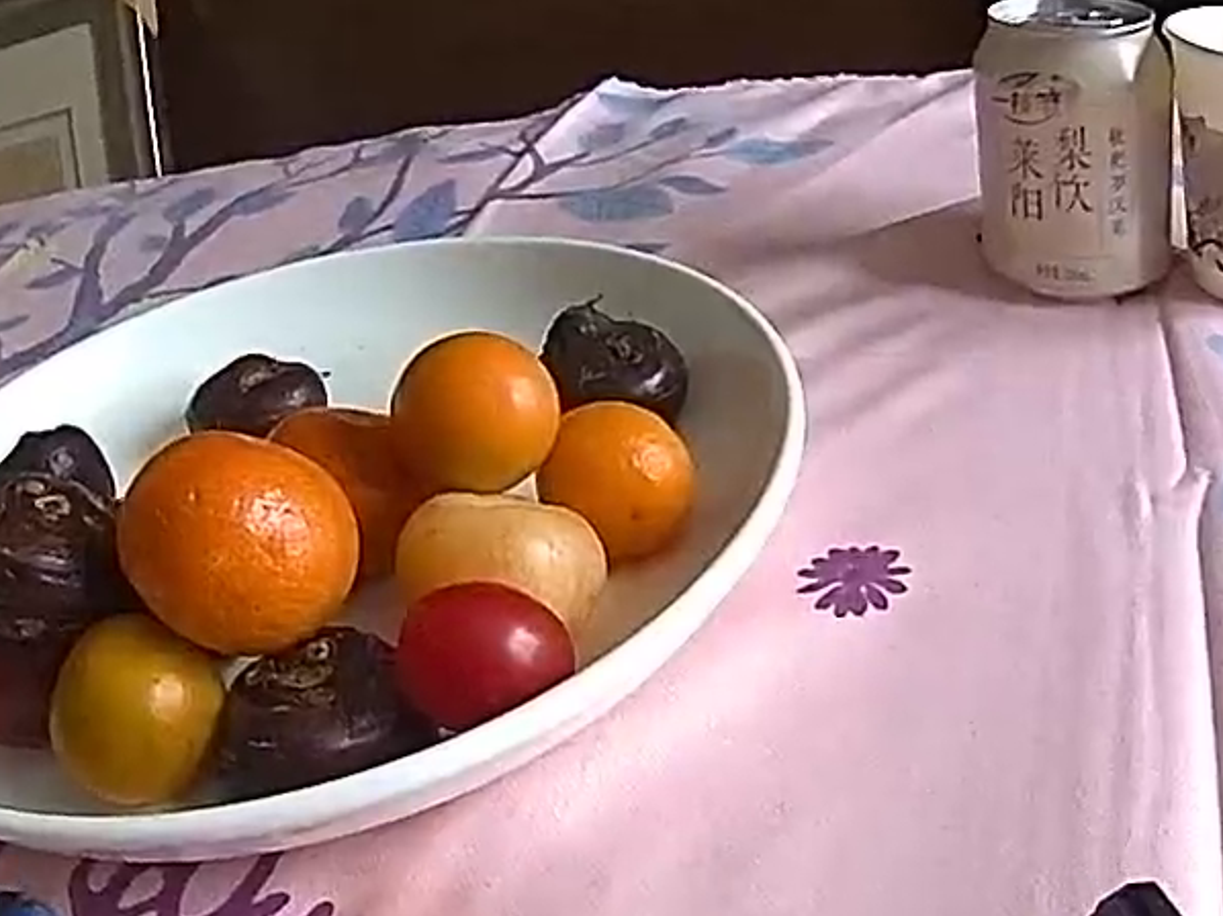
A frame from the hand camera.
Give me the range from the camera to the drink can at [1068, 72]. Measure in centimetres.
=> Approximately 33.5 centimetres
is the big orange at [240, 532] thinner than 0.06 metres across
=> Yes
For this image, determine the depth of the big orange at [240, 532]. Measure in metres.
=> Approximately 0.229 metres
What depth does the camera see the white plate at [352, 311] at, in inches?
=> Approximately 16.2 inches
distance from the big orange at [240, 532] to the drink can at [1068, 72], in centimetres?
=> Approximately 27.1 centimetres
